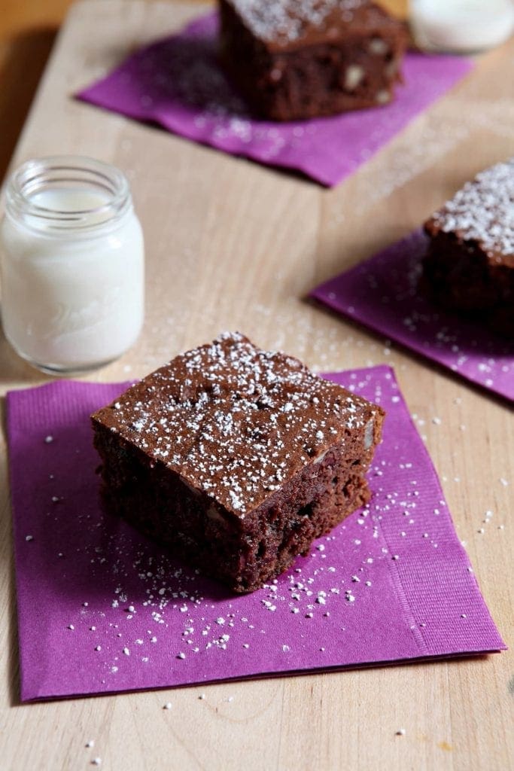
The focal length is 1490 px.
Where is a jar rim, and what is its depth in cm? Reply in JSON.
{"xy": [61, 178], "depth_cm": 46.3}
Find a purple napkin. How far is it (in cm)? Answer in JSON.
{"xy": [189, 613], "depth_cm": 39.1}
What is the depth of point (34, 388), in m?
0.457
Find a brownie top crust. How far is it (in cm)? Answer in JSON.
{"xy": [235, 420], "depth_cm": 40.4}
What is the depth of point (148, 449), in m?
0.396
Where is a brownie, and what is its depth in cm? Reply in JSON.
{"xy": [235, 457], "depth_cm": 39.3}
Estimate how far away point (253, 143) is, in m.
0.580
